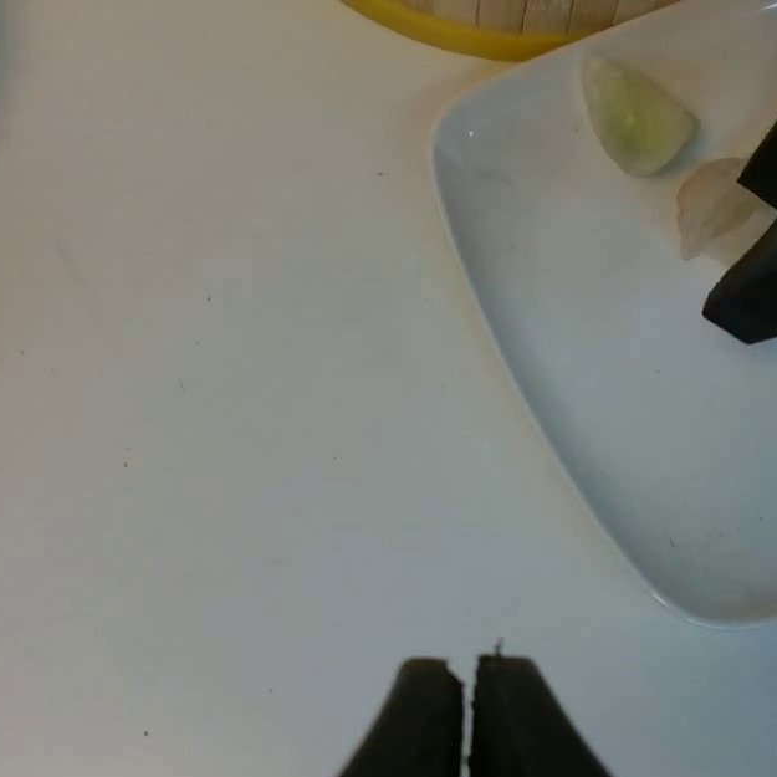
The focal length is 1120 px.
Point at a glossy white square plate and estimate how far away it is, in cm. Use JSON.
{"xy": [709, 430], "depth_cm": 41.8}
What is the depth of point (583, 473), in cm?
41.0
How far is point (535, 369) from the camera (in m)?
0.420
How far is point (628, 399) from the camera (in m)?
0.420
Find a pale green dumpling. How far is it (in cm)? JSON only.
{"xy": [643, 126], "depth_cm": 43.6}
